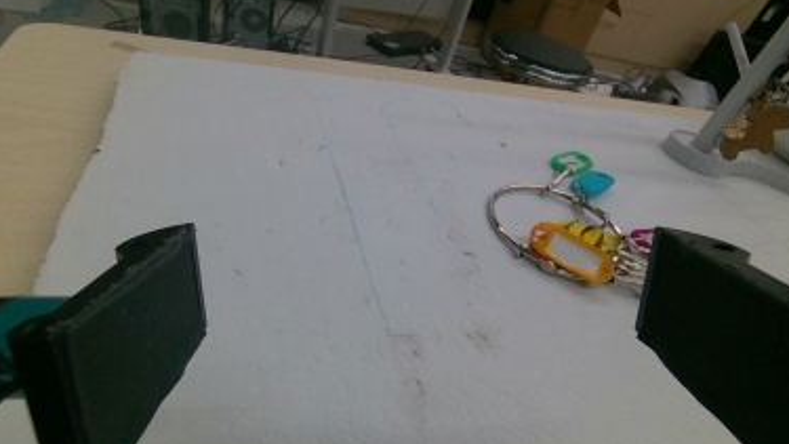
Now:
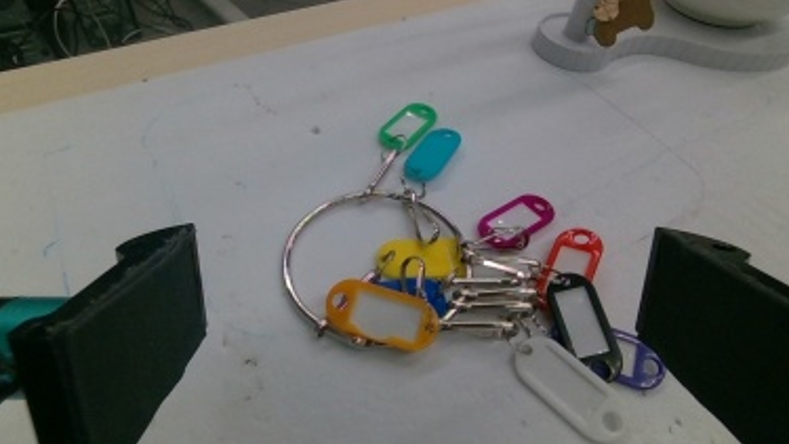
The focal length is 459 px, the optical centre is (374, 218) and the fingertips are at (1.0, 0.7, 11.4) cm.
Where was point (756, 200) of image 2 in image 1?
out of view
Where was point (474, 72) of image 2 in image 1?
[618, 149]
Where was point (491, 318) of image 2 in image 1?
[640, 286]
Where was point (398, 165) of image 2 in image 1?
[567, 181]
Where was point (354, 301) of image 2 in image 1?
[551, 238]
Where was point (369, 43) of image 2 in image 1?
[538, 108]
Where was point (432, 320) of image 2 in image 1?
[609, 267]
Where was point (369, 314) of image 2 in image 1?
[561, 249]
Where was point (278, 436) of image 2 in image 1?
[493, 301]
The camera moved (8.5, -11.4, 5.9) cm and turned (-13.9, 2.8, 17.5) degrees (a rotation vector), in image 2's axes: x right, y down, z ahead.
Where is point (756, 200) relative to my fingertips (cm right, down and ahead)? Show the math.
Same point in image 1: out of view, so can't triangulate
Estimated depth ≈ 26.2 cm
Right of the camera ≈ 22.1 cm
Down from the camera ≈ -1.0 cm
From the fingertips = (right, down, depth) − fingertips = (22.1, -1.0, 26.2) − (1.0, 0.7, 11.4) = (21.1, -1.7, 14.8) cm
Between the fingers? no
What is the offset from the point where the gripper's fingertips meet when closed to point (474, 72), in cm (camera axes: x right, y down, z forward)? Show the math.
Same point in image 1: (618, 149)
Lens distortion: small
With the camera's turn undone = (618, 149) rotated by (13.9, -2.8, -17.5) degrees = (559, -41)
Shift in y = -41 − 72 = -113 px
Pixels from centre = -41 − 218 = -259 px
Depth = (focal length × move down − pixels from centre × move ahead) / shift = (459 × (-11.4) − (-259) × 5.9) / (-113) = (-5232.6 − (-1528.1)) / (-113) = -3704.5 / (-113) = 32.8 cm
Right of the camera = (x − centre x) × depth / focal length = (474 − 374) × 32.8 / 459 = 7.1 cm
Down from the camera = (y − centre y) × depth / focal length = (72 − 218) × 32.8 / 459 = -10.4 cm
From the fingertips = (right, down, depth) − fingertips = (7.1, -10.4, 32.8) − (1.0, 0.7, 11.4) = (6.1, -11.1, 21.4) cm
Between the fingers? no
